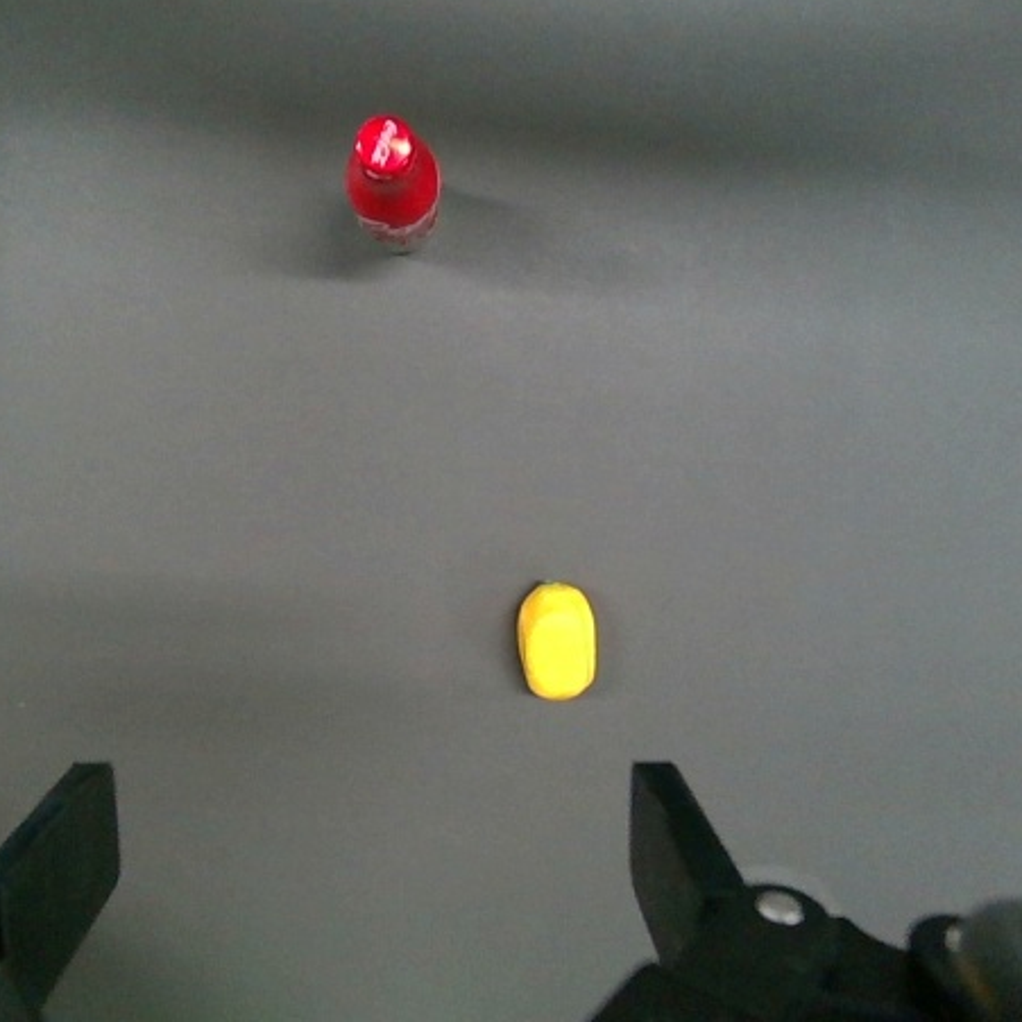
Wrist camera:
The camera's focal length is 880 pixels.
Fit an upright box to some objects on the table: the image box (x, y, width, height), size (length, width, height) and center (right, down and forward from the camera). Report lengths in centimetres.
red bottle: [344, 116, 98, 136], [4.5, 4.5, 17.2], [-6.3, -17.2, 48.3] cm
yellow oval object: [517, 582, 79, 118], [7.4, 4.8, 4.0], [2.8, 8.4, 59.9] cm

